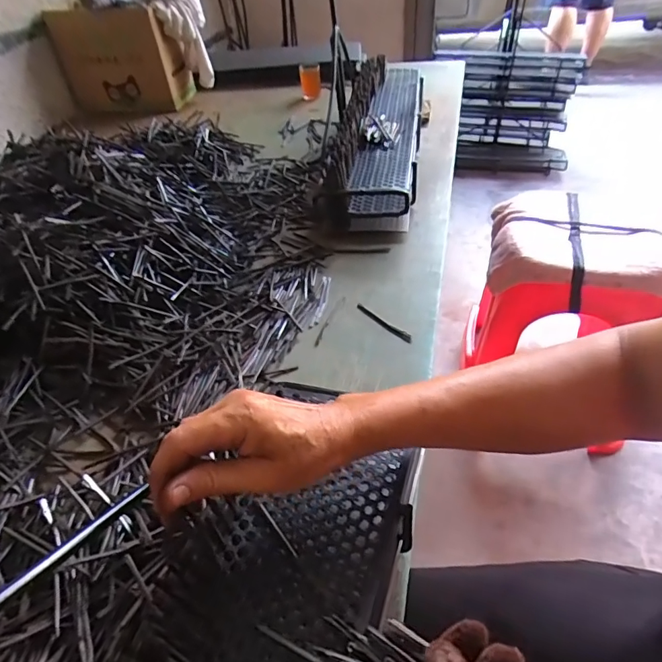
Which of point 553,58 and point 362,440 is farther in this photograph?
point 553,58

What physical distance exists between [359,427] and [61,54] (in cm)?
147.3

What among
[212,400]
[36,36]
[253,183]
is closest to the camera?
[212,400]

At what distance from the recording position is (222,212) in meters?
0.783

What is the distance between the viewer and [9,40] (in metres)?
1.148

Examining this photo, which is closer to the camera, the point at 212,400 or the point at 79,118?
the point at 212,400

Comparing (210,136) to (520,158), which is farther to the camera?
(520,158)

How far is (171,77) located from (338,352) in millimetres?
1125

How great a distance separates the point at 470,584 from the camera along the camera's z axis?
44.4 cm

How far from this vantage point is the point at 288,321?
60.9 centimetres

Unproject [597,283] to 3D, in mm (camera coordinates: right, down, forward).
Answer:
(486, -86, 849)

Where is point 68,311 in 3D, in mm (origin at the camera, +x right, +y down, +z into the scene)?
(-322, -24, 572)

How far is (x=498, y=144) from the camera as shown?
2.416 m

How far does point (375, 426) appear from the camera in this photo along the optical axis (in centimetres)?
30.5

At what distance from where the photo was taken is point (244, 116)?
4.206 feet

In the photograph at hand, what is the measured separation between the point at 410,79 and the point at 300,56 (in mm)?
568

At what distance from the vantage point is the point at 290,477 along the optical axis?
0.283 meters

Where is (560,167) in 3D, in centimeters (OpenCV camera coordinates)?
(110.0, -78.5, 223.2)

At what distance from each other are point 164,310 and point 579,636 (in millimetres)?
562

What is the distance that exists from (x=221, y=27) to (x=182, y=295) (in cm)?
188.4

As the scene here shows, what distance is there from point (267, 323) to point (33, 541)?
1.092 ft

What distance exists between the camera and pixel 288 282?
677 millimetres

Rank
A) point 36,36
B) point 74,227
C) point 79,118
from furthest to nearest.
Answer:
point 79,118 → point 36,36 → point 74,227
